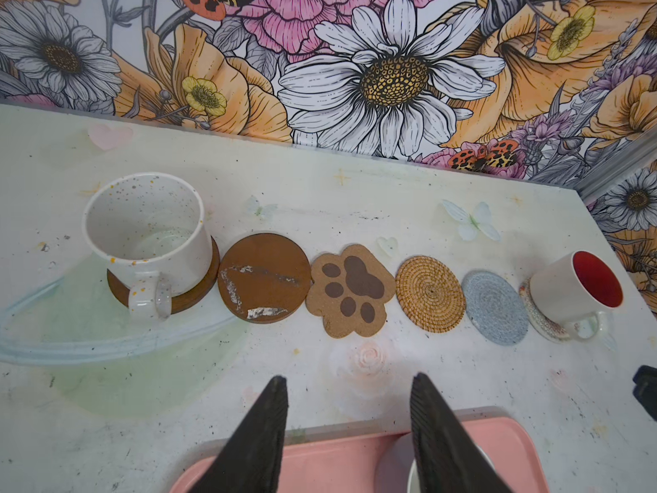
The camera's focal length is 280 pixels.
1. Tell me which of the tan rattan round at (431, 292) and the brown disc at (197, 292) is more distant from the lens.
tan rattan round
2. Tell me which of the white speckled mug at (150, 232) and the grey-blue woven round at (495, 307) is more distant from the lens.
grey-blue woven round
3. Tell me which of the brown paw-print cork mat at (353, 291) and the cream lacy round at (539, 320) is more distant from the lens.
cream lacy round
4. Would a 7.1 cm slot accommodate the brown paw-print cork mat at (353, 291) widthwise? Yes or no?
no
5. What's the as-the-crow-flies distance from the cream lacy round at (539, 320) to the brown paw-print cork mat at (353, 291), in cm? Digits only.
29.9
